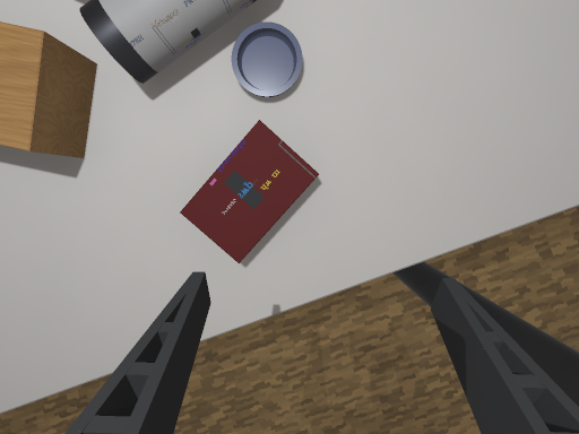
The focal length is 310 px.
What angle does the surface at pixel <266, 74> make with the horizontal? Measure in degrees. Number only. 0
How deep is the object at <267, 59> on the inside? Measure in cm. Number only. 0.8
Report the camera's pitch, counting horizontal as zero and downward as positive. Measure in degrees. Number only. 84
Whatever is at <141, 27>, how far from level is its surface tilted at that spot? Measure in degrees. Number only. 33
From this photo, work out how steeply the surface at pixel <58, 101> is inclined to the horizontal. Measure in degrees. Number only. 90
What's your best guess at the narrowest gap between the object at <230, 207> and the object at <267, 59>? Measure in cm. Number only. 2.1
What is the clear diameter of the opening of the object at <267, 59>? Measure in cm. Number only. 4.8
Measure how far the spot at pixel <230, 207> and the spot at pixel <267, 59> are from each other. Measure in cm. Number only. 12.7
